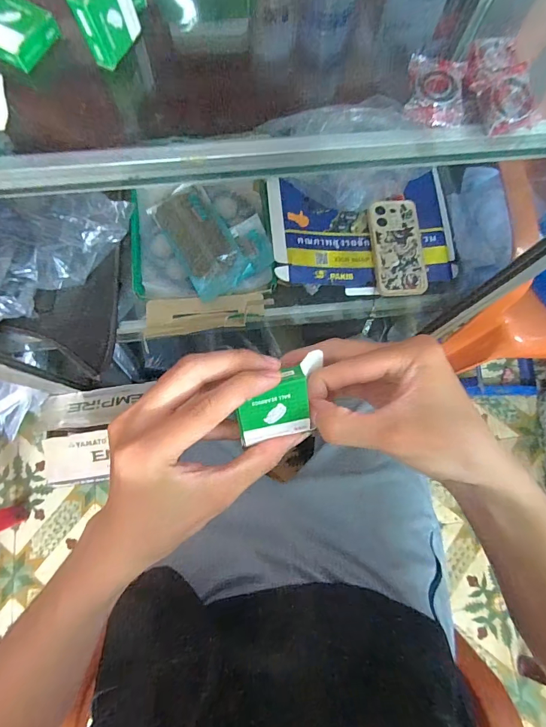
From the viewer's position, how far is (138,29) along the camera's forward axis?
0.303 meters

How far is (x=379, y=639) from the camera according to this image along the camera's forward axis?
0.415m

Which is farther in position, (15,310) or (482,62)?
(15,310)

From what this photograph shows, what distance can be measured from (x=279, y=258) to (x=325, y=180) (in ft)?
0.460

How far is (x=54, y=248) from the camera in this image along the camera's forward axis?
58.0cm

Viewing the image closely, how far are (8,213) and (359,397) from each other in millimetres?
549

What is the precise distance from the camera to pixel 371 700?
14.85 inches

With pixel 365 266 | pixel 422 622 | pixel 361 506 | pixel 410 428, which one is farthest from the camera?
pixel 365 266

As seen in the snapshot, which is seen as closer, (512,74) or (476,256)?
(512,74)

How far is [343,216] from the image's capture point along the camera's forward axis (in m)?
0.638

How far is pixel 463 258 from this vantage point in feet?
2.090

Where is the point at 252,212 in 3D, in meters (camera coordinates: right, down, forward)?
(-0.035, -0.261, 0.670)

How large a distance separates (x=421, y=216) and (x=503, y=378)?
0.640 meters

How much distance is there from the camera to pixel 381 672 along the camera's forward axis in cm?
39.1

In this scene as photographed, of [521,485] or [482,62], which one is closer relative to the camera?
[521,485]

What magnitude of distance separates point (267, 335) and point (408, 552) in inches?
23.70

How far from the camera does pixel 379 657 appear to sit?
15.78 inches

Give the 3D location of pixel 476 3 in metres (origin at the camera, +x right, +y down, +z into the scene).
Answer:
(0.258, -0.457, 0.492)

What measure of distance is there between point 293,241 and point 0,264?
0.426 metres

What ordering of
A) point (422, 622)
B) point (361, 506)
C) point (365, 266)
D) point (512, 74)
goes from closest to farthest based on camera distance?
1. point (512, 74)
2. point (422, 622)
3. point (361, 506)
4. point (365, 266)

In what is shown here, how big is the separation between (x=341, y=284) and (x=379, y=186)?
16.9 centimetres

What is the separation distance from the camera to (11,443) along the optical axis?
972 millimetres

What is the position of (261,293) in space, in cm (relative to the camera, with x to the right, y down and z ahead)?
(-1.8, -11.4, 62.7)
